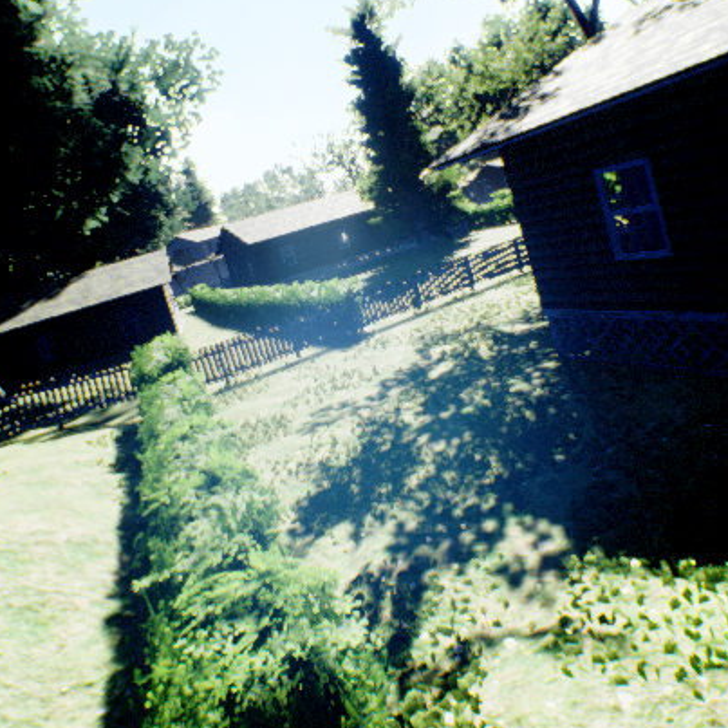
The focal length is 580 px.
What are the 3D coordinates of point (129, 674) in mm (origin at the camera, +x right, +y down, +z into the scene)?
(-2455, 3165, 6389)

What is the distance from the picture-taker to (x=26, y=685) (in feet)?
20.5

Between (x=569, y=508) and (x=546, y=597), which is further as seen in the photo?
(x=569, y=508)

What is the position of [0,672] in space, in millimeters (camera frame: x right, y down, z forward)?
(-3765, 3141, 6274)

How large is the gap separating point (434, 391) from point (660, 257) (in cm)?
503

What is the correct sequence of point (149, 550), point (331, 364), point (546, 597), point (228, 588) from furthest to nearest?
point (331, 364) → point (546, 597) → point (149, 550) → point (228, 588)

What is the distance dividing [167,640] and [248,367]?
617 inches

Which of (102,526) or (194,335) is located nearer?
(102,526)

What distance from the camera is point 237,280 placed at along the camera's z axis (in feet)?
169

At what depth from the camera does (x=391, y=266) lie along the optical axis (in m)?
41.7

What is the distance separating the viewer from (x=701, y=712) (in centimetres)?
395

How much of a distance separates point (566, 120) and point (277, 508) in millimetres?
6677

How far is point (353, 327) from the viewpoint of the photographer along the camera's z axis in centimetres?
2047

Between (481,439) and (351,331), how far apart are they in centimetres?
1163

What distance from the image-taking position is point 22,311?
33985 millimetres

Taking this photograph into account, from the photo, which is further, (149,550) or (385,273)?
(385,273)

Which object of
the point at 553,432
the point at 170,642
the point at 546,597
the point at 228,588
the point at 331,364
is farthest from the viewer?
the point at 331,364

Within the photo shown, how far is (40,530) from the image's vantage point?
8.73 meters

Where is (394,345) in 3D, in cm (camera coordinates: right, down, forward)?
(88, -61, 1737)

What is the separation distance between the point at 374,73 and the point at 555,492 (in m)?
42.0

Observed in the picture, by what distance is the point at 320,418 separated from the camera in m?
12.8

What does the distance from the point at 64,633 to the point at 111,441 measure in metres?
7.88

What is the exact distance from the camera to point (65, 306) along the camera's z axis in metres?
33.5
